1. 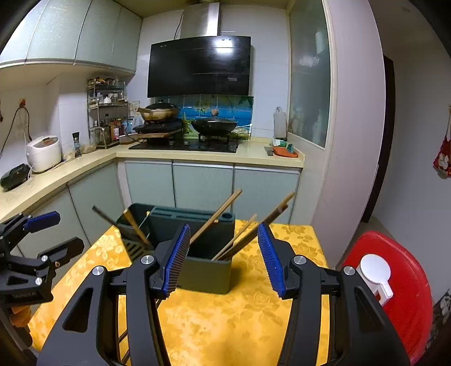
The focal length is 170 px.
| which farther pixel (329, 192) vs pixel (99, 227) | pixel (99, 227) |
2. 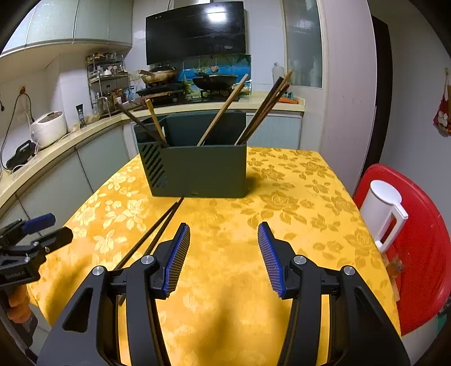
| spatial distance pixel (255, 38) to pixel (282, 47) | 24 cm |
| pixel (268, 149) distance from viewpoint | 56 cm |
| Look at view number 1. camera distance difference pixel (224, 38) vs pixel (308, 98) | 17 cm |
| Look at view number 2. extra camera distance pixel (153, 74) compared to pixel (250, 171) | 52 cm |
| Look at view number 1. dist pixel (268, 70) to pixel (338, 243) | 136 cm |
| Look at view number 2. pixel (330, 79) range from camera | 53 cm |
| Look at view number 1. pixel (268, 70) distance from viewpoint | 117 cm |
